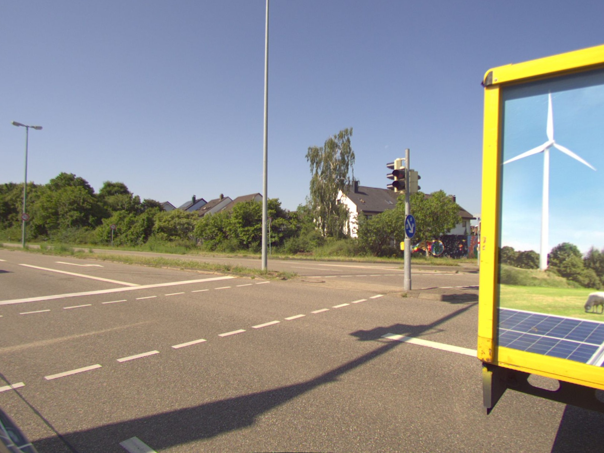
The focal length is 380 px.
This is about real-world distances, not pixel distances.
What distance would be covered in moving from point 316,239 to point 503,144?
32119mm

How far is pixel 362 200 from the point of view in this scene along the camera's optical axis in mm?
63343

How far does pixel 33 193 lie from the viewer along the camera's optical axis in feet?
243

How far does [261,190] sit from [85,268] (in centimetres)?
847

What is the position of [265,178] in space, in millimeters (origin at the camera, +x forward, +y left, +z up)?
(12837, 1236, 1578)

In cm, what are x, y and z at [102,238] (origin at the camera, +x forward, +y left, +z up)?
(5000, 2678, -157)

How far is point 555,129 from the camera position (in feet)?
5.88

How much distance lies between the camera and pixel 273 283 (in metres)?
10.5

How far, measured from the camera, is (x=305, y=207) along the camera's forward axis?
3761cm

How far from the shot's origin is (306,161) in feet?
131

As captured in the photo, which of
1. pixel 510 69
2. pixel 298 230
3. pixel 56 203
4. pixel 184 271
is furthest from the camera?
pixel 56 203

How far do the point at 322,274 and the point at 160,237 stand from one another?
1381 inches

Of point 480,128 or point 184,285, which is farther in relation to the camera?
point 184,285

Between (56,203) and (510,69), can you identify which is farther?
(56,203)

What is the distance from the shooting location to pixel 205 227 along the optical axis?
37.5 meters

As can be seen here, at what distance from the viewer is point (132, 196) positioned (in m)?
74.2

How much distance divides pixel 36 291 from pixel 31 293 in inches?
13.0

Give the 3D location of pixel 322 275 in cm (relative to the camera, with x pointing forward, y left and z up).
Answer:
(1388, -76, -177)

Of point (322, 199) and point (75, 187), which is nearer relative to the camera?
point (322, 199)

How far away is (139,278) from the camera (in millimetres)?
12144

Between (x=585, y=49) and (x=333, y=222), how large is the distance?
3690 centimetres

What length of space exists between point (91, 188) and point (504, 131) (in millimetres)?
81041

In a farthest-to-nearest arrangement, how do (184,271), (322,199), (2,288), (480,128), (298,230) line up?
1. (322,199)
2. (298,230)
3. (184,271)
4. (2,288)
5. (480,128)
